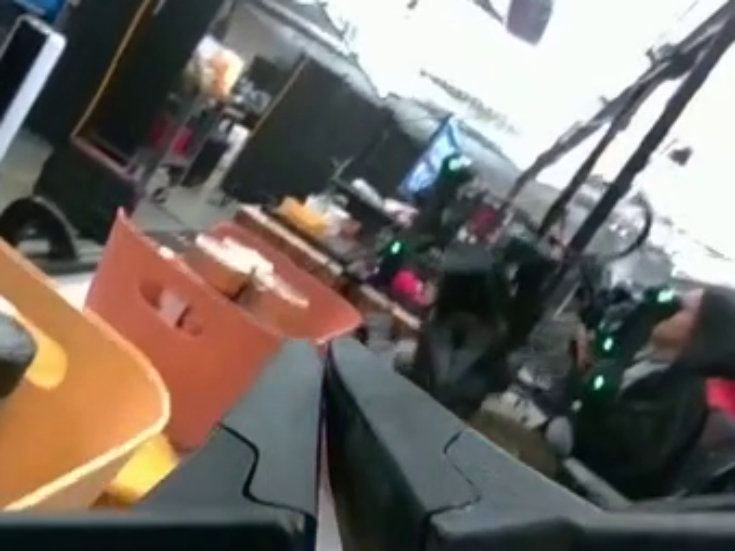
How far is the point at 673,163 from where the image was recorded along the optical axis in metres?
4.340

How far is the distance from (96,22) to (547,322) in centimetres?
411.7

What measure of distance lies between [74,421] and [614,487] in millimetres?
2165

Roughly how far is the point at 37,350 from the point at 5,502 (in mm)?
72

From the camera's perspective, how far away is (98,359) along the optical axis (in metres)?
0.309

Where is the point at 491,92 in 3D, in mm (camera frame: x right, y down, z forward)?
(856, -1307, 5139)

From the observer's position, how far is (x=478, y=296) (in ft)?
2.011

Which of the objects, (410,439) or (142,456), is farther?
(142,456)

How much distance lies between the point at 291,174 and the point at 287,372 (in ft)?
16.979

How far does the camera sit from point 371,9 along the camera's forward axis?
4910mm

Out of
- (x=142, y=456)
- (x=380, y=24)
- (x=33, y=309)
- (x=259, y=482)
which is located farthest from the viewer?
(x=380, y=24)

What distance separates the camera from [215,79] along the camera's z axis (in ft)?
15.935

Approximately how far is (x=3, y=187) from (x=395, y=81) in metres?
2.757

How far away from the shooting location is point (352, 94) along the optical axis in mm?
5057

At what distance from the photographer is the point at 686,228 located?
4397 mm

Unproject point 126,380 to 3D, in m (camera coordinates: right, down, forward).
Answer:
(-0.109, 0.048, 0.307)

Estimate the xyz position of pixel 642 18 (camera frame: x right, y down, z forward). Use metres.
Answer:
(1.550, -1.472, 4.224)

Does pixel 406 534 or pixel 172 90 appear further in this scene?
pixel 172 90

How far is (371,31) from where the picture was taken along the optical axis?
493.3 cm

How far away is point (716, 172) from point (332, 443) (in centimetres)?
468.9

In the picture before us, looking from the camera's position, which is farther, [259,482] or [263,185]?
[263,185]

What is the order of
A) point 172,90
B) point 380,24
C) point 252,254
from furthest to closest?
1. point 380,24
2. point 172,90
3. point 252,254

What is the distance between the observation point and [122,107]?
393.7cm
